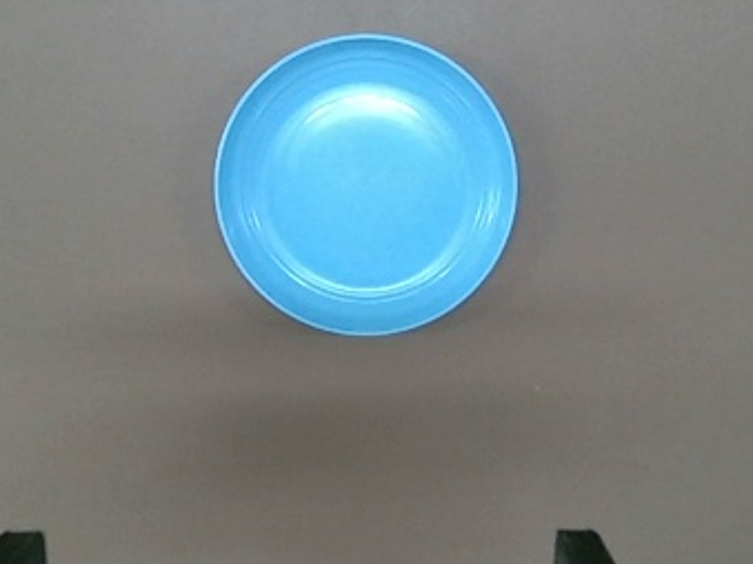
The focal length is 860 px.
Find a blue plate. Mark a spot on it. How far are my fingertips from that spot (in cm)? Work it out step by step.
Where the fingertips would meet: pixel (303, 550), depth ≈ 16.4 cm
Blue plate: pixel (367, 172), depth ≈ 57.9 cm
Forward = object depth - fingertip depth = 57.9 - 16.4 = 41.5 cm
Right of the fingertips ≈ 1.7 cm
Down from the fingertips ≈ -9.8 cm
Total distance = √(forward² + right² + down²) = √(41.5² + 1.7² + (-9.8)²) = 42.7 cm
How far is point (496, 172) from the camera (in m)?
0.567
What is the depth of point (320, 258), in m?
0.585
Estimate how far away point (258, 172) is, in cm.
57.3
